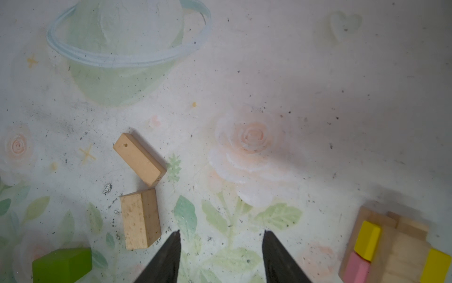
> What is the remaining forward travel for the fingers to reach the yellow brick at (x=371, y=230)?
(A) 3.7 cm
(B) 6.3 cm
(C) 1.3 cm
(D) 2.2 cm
A
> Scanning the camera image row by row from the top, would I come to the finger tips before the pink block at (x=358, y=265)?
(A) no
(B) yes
B
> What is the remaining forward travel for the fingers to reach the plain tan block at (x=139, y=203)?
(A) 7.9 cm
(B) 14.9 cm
A
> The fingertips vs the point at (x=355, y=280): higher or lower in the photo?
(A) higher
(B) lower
A
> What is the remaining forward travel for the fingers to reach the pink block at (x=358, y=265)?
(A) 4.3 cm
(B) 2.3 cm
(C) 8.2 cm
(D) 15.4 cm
B
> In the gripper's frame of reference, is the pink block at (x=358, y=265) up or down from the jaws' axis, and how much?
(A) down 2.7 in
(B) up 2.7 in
A
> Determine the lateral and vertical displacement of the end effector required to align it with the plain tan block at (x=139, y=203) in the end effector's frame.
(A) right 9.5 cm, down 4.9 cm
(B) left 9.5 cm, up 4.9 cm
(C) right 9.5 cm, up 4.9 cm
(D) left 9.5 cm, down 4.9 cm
D
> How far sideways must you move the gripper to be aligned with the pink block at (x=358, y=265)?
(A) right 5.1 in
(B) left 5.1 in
A
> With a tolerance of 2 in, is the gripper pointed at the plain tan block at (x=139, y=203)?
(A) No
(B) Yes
A
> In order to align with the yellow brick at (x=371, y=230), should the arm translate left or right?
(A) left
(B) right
B
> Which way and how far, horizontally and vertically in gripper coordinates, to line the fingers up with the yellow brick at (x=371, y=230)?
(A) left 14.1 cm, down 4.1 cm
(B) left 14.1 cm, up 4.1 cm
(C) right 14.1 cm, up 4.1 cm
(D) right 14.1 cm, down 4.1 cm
D
